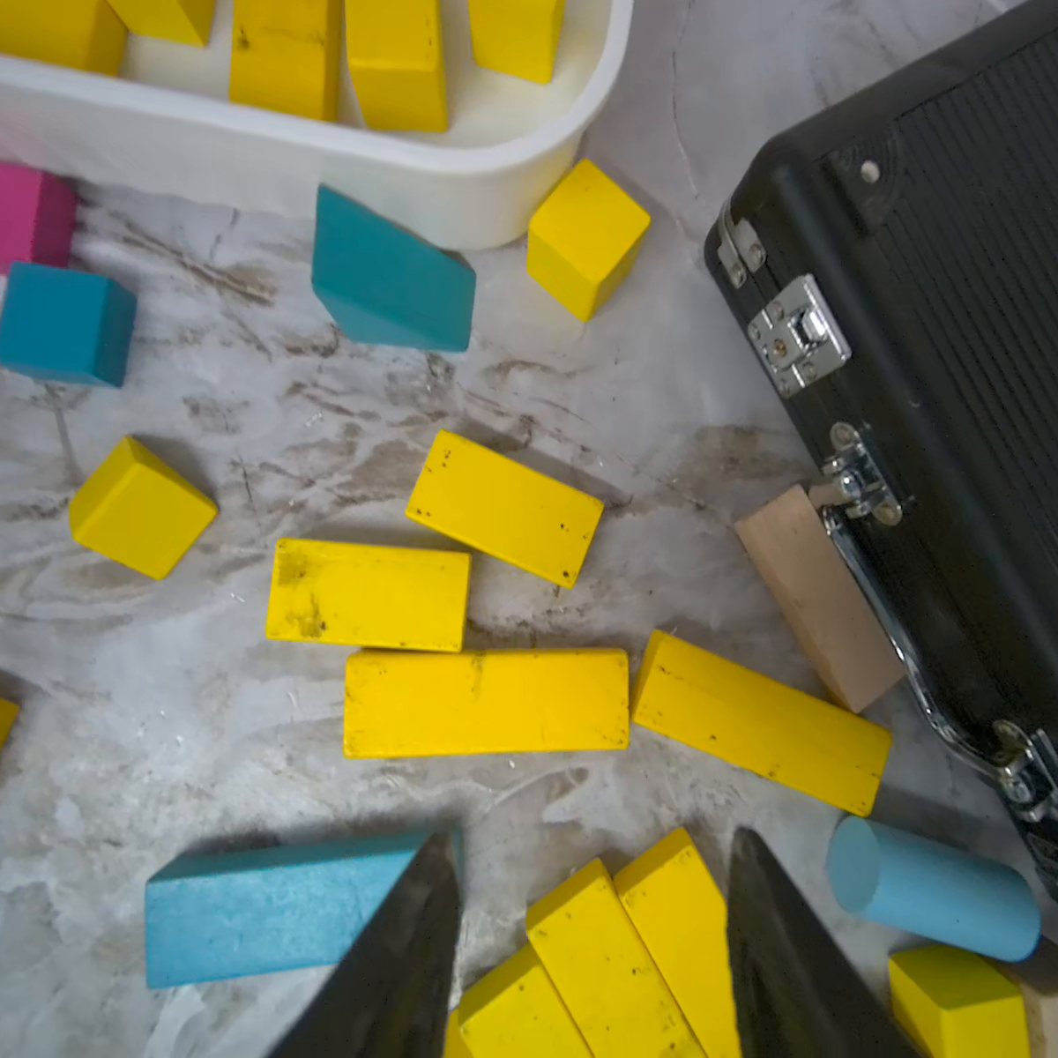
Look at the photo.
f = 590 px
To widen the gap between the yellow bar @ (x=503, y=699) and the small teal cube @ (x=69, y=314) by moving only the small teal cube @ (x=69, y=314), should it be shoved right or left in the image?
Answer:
Left.
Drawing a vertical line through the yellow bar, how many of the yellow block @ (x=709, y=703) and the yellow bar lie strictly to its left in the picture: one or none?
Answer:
None.
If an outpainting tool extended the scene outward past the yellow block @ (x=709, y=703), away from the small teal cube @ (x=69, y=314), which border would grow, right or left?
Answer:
Right.
